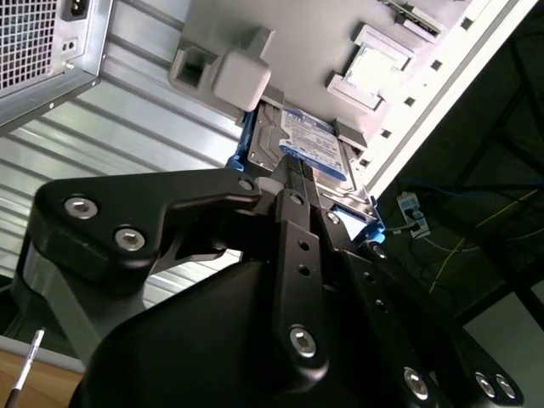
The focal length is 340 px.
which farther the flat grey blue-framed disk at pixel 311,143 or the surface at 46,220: the flat grey blue-framed disk at pixel 311,143
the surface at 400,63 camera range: 12 in
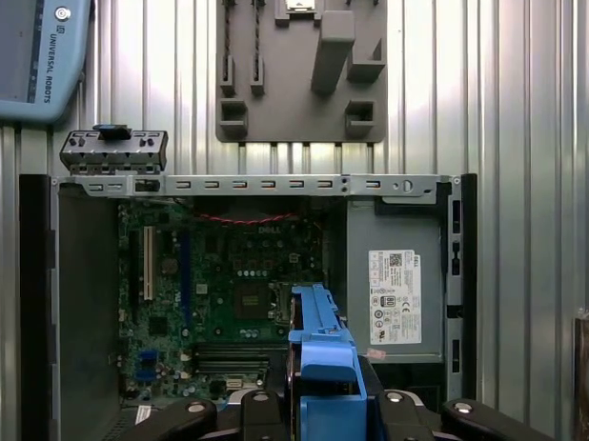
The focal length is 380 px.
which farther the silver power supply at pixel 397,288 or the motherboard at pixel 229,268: the motherboard
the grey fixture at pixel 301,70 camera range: 18 in
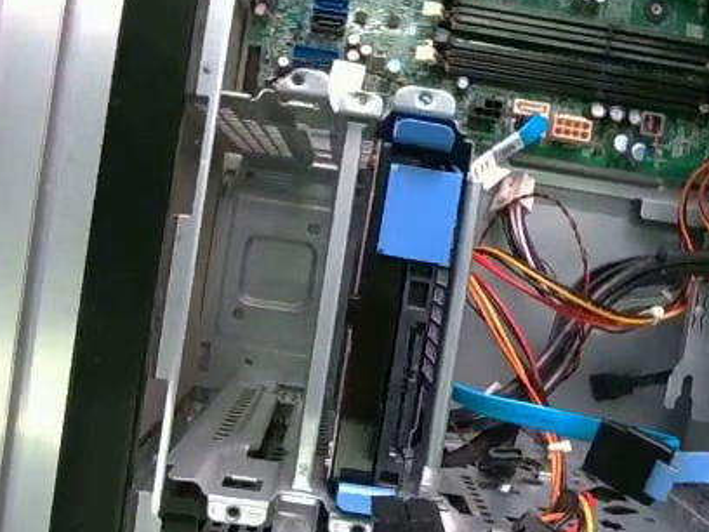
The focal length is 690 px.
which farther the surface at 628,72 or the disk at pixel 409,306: the surface at 628,72
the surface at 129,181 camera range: 7 in
